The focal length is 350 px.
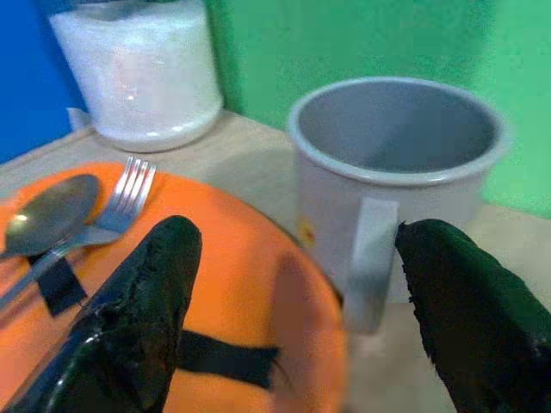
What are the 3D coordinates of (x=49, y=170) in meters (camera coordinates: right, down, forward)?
(-0.190, -0.027, 0.294)

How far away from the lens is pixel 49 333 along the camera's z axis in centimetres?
17.0

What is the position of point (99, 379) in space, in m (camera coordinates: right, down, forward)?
(-0.028, 0.028, 0.056)

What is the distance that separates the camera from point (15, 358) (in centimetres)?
16.2

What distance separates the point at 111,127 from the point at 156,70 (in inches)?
2.55

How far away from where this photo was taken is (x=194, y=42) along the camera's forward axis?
280 mm

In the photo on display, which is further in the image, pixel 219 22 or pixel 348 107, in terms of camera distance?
pixel 219 22

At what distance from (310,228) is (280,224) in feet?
0.197

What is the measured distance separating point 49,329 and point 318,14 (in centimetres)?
24.9

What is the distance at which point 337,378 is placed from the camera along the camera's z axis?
0.139m

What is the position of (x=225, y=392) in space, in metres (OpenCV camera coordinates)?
(-0.021, 0.078, 0.143)

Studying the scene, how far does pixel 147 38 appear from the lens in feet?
0.842

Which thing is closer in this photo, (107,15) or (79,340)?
(79,340)

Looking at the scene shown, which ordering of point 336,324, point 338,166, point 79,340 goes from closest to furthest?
point 79,340, point 338,166, point 336,324

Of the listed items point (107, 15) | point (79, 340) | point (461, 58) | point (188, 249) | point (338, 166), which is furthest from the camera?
point (107, 15)

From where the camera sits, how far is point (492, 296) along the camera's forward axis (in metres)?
0.066

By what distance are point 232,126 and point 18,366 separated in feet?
0.781

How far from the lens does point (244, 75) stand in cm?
31.0

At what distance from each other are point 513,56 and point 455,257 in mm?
160

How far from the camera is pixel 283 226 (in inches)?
8.64

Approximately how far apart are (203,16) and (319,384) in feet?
0.906

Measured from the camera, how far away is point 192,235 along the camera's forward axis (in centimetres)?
9.2
